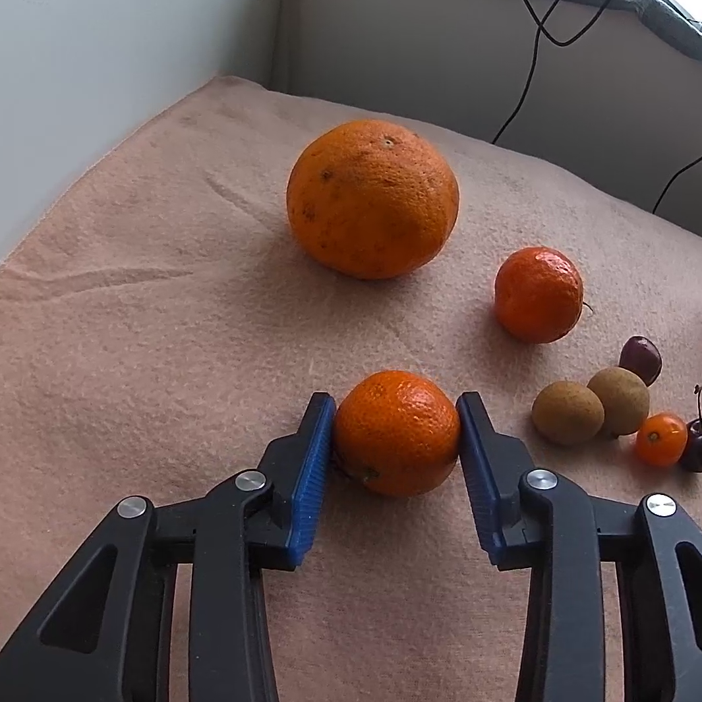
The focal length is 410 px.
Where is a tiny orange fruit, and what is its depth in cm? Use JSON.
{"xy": [537, 306], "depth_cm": 15.3}
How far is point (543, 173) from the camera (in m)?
0.28
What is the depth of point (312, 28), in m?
0.36
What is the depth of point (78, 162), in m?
0.15
